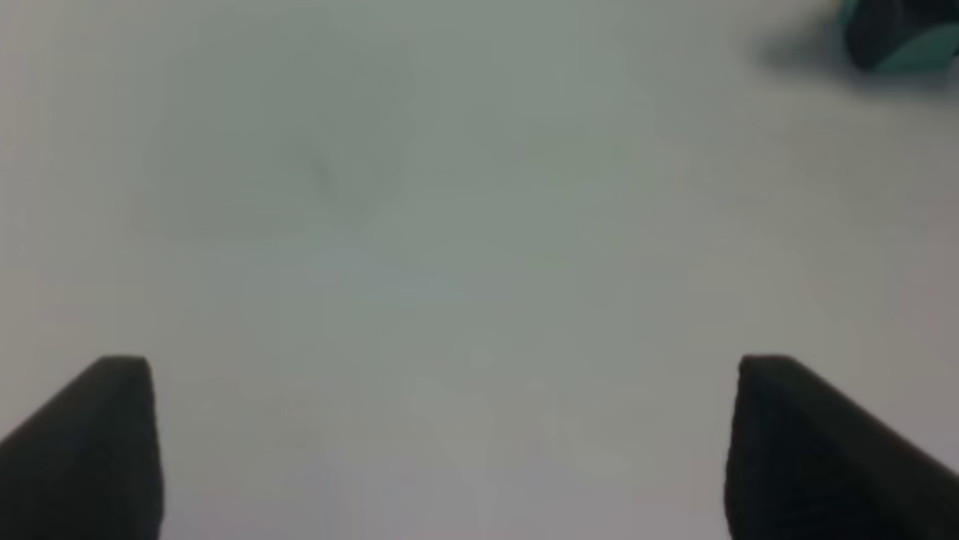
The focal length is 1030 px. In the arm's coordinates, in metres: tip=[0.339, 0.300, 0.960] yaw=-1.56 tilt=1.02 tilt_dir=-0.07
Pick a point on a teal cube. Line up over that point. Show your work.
Teal cube: at (908, 38)
Going straight down, the gripper lands: below the image
Error right in the image ≈ 0.227 m
Error up in the image ≈ 0.238 m
Image right, in the arm's axes = (cos(yaw), sin(yaw)) = (cos(-1.56), sin(-1.56)) = (0.011, -1.000)
Image up, in the arm's axes = (-sin(yaw), cos(yaw)) = (1.000, 0.011)
Move = error right × image right + error up × image up = 0.227 × (0.011, -1.000) + 0.238 × (1.000, 0.011) = (0.240, -0.224) m
Goal = tip + move = (0.339, 0.300) + (0.240, -0.224) = (0.579, 0.076) m
Distance to move = √(0.240² + (-0.224)²) = 0.328 m
Lined up before moving (within 0.02 m)? 0.328 ≥ 0.02, so no
